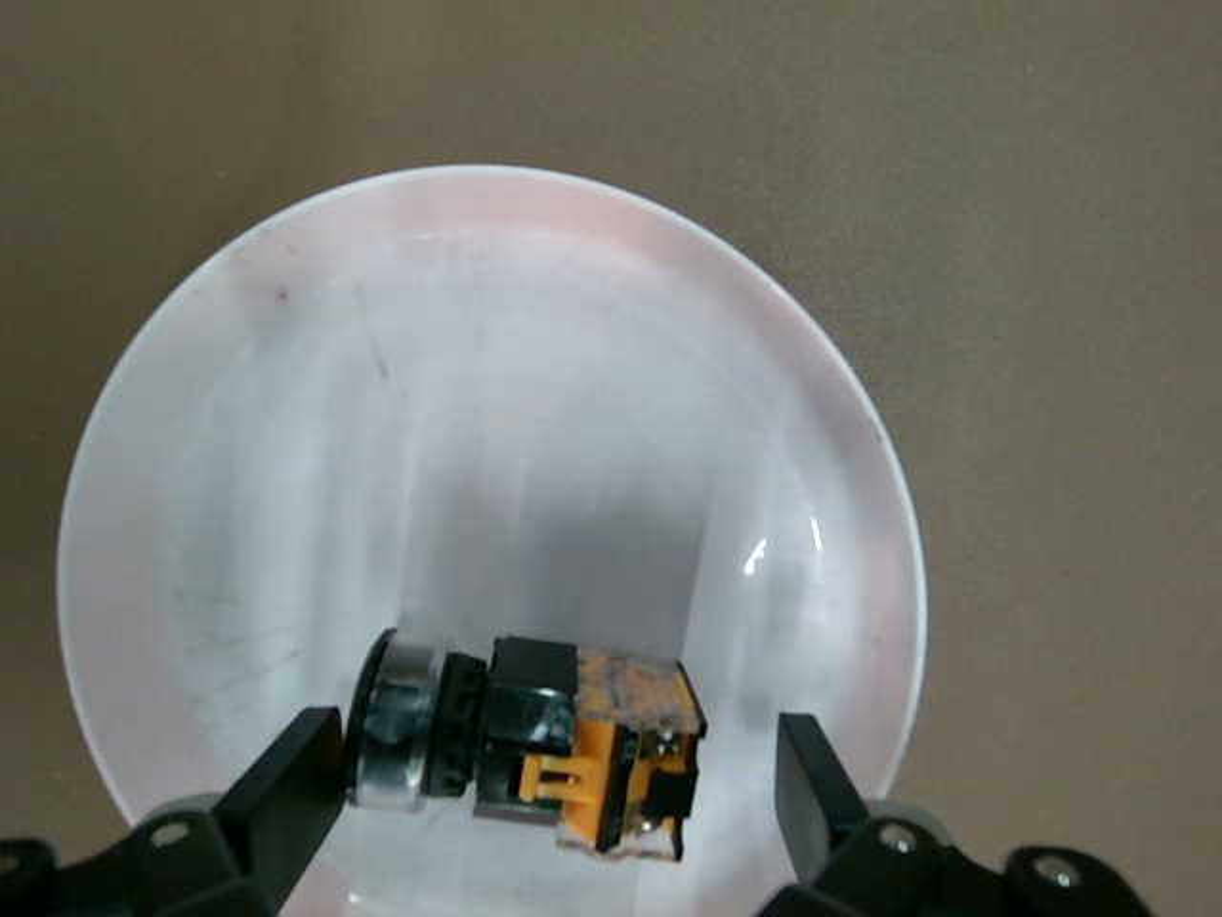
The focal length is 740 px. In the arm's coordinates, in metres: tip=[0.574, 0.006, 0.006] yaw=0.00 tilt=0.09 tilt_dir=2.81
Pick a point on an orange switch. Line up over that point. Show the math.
Orange switch: at (592, 755)
Spot straight below the gripper: (567, 730)
Gap right in the picture ≈ 0.008 m
Gap up in the picture ≈ 0.006 m (measured in the arm's xy plane; from this camera angle, the point appears below the landing spot)
Picture right, in the arm's axes = (cos(yaw), sin(yaw)) = (cos(0.00), sin(0.00)) = (1.000, 0.000)
Picture up, in the arm's axes = (-sin(yaw), cos(yaw)) = (0.000, 1.000)
Move = gap right × picture right + gap up × picture up = 0.008 × (1.000, 0.000) + 0.006 × (0.000, 1.000) = (0.008, 0.006) m
Goal = tip + move = (0.574, 0.006) + (0.008, 0.006) = (0.582, 0.012) m
Length of the move = √(0.008² + 0.006²) = 0.010 m
Lined up to begin with (within 0.02 m)? 0.010 < 0.02, so yes
